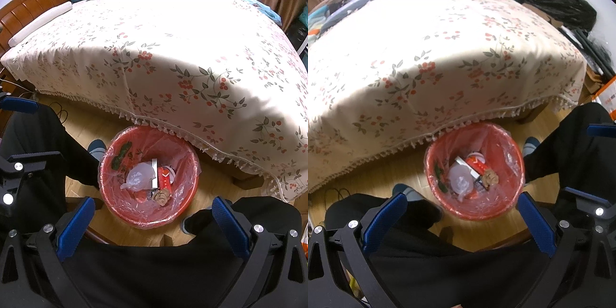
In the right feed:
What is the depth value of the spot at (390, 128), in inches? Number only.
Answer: 12.0
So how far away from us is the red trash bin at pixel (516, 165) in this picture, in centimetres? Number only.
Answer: 43.7
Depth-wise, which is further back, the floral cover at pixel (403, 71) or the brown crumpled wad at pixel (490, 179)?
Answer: brown crumpled wad
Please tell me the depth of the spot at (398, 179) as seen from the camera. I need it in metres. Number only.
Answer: 0.691
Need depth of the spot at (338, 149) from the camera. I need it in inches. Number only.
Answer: 11.3
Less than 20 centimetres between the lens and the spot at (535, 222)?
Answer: Yes.
